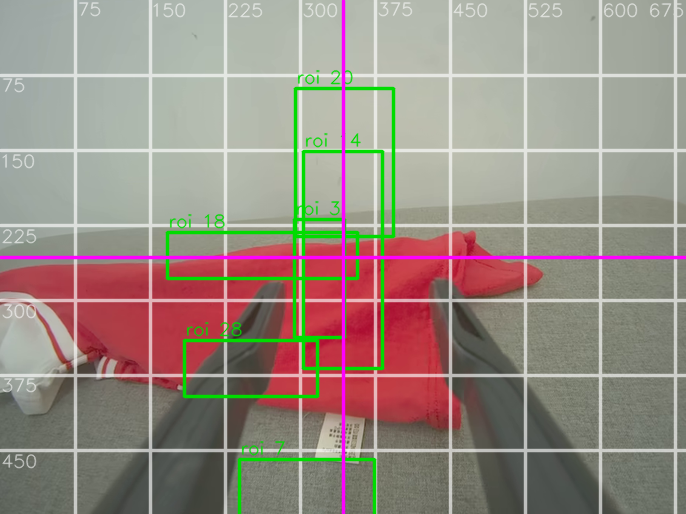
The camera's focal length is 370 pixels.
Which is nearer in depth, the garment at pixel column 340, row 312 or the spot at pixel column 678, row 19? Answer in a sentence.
Pretty sure it's the garment at pixel column 340, row 312.
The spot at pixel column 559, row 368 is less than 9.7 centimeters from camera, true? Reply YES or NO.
NO.
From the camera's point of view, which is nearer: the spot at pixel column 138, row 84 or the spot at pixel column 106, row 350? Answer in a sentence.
The spot at pixel column 106, row 350 is nearer the lens.
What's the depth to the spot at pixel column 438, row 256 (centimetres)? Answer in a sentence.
The camera is 27.7 centimeters from the spot at pixel column 438, row 256.
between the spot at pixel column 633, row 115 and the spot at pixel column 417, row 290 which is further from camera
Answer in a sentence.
My answer is the spot at pixel column 633, row 115.
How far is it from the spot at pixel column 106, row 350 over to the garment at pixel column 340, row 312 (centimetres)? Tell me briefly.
Roughly 17.8 centimeters.
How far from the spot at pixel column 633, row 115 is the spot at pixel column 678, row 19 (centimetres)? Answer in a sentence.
It's about 12.7 centimeters.
